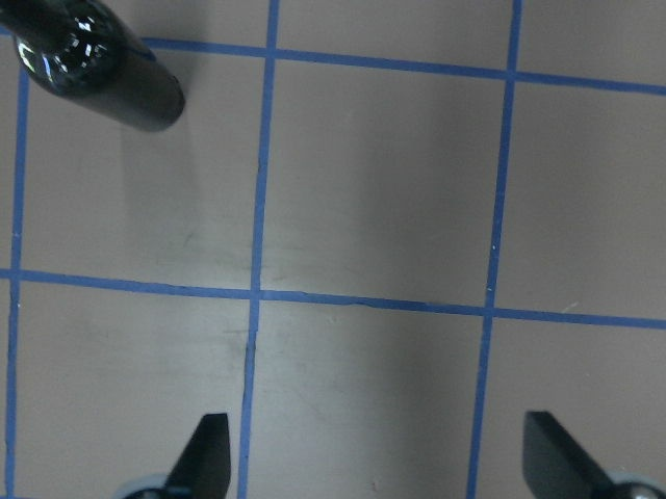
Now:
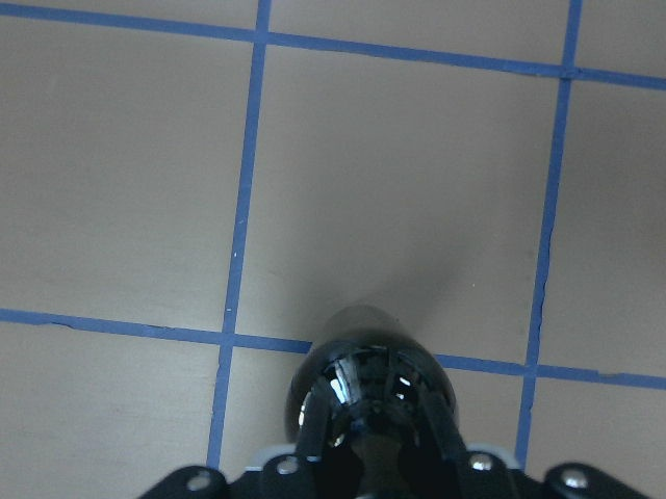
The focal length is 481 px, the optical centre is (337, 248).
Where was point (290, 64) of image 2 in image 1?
[535, 98]
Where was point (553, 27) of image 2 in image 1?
out of view
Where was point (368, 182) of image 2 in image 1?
[594, 189]
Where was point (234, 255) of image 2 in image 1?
[492, 248]
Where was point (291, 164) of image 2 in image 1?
[535, 176]
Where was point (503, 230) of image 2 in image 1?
out of view
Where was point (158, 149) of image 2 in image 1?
[433, 167]
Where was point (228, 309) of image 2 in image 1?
[487, 289]
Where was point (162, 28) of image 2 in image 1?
[435, 70]
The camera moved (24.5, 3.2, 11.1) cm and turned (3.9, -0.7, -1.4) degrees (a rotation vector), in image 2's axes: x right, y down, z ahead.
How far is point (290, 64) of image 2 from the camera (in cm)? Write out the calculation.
Match in image 1: (535, 98)
Lens distortion: small
Corrected for the turn = (535, 98) rotated by (-3.9, 0.7, 1.4) degrees = (541, 137)
Parallax in x = 541 - 290 = 251 px
Pixels from centre = 541 - 337 = 204 px
Depth = (focal length * move right - pixels from centre * move ahead) / parallax = (481 * 24.5 - 204 * 11.1) / 251 = (11784.5 - 2264.4) / 251 = 9520.1 / 251 = 37.9 cm
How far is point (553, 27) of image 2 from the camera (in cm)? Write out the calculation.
Match in image 1: out of view, so can't triangulate
Estimated depth ~ 38.2 cm
